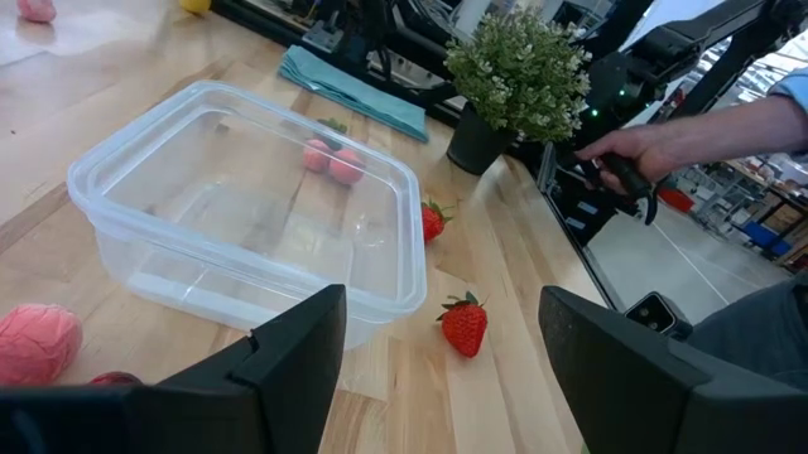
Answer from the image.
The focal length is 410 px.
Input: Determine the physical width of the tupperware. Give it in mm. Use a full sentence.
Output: From the image, the width of the tupperware is estimated at 175 mm.
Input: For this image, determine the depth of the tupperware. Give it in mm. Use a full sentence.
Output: The distance from the camera to the tupperware is 310 mm.
